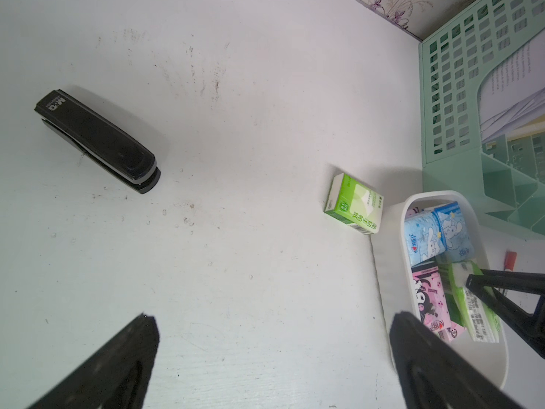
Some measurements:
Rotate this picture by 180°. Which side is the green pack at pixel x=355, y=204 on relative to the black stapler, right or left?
left
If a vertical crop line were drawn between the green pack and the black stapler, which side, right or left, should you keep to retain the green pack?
right
